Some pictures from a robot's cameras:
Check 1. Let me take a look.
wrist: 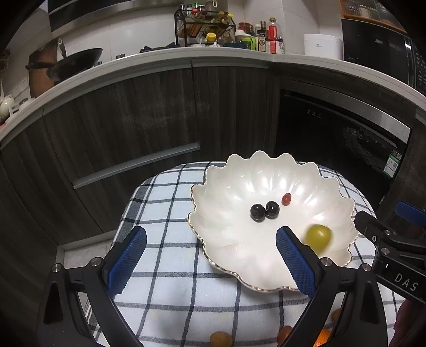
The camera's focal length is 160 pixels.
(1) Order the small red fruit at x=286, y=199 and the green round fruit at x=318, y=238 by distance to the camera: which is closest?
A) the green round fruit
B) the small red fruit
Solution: A) the green round fruit
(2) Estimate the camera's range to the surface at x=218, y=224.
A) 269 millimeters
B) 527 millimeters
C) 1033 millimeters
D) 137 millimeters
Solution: A) 269 millimeters
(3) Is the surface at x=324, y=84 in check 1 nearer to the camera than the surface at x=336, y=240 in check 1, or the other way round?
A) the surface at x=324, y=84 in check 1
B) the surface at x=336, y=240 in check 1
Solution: B) the surface at x=336, y=240 in check 1
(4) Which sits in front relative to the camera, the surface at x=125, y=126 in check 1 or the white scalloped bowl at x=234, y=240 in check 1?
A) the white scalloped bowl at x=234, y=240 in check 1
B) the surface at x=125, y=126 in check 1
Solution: A) the white scalloped bowl at x=234, y=240 in check 1
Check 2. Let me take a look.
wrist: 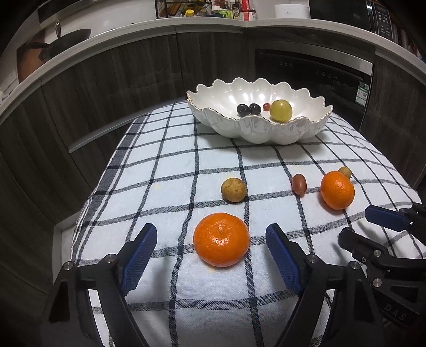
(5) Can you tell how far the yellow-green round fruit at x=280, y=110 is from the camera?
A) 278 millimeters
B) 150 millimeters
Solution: A) 278 millimeters
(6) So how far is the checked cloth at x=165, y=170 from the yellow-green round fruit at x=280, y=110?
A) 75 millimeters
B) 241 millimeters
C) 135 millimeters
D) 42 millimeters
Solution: B) 241 millimeters
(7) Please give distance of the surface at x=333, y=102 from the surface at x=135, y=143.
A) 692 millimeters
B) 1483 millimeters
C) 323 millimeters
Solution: A) 692 millimeters
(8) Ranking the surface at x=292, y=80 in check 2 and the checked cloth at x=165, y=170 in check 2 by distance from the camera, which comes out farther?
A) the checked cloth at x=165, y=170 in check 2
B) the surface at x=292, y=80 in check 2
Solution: B) the surface at x=292, y=80 in check 2
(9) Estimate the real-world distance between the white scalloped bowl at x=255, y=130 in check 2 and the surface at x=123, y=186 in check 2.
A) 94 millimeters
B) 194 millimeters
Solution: B) 194 millimeters
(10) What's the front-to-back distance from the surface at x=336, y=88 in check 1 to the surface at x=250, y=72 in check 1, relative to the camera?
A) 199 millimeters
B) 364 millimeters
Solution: A) 199 millimeters
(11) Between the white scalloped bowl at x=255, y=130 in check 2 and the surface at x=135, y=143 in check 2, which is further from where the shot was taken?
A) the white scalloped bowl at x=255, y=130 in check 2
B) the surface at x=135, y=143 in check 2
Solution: B) the surface at x=135, y=143 in check 2
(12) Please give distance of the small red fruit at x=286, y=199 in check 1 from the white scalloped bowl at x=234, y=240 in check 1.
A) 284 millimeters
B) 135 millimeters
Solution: B) 135 millimeters
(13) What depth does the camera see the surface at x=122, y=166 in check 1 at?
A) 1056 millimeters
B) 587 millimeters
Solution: B) 587 millimeters
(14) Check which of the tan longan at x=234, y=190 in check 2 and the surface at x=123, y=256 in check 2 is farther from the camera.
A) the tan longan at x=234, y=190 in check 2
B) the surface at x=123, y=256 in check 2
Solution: A) the tan longan at x=234, y=190 in check 2
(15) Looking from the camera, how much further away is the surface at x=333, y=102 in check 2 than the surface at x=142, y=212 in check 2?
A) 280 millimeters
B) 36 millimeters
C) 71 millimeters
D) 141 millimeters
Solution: A) 280 millimeters
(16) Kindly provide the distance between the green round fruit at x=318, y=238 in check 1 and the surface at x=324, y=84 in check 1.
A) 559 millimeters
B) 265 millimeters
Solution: A) 559 millimeters
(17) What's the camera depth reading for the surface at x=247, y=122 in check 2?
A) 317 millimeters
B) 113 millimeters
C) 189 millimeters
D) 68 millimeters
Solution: C) 189 millimeters
